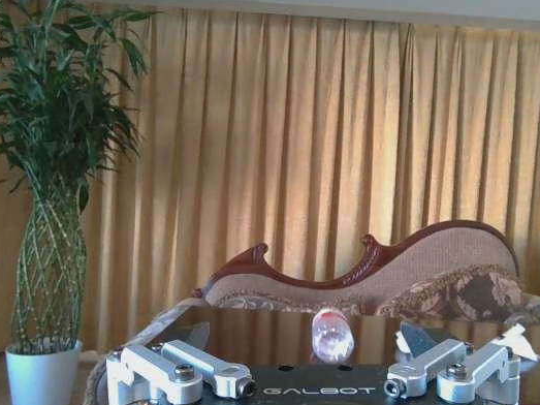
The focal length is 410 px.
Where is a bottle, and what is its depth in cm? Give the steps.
Location: (332, 343)
Edge pixels: (312, 335), (351, 335)
Span in pixels = 351 - 312 = 39 px
True span ~ 5.9 cm
Distance = focal length * true span / span in pixels = 410 * 5.9 / 39 = 62.0 cm
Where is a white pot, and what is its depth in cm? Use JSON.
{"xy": [41, 379], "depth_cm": 189.1}
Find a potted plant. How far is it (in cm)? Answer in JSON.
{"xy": [58, 122], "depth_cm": 186.8}
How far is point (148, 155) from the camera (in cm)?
266.2
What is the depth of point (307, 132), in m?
2.65
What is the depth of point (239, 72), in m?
2.65
